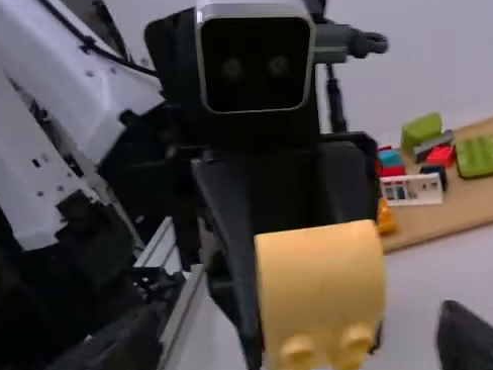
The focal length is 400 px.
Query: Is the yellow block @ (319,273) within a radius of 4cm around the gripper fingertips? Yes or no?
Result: Yes.
